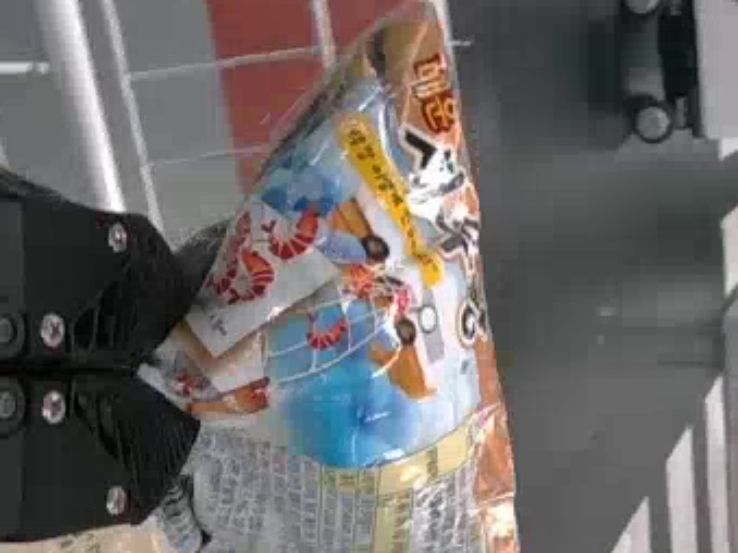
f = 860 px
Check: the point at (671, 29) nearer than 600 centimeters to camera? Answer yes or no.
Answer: yes
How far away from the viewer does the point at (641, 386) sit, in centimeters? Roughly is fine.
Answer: About 387 centimeters.
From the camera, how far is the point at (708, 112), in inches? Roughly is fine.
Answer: About 142 inches from the camera.
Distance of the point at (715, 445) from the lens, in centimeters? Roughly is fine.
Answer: Its depth is about 500 centimeters.
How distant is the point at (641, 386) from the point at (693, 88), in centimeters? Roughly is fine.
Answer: Best guess: 136 centimeters.
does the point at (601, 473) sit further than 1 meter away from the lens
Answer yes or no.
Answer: yes
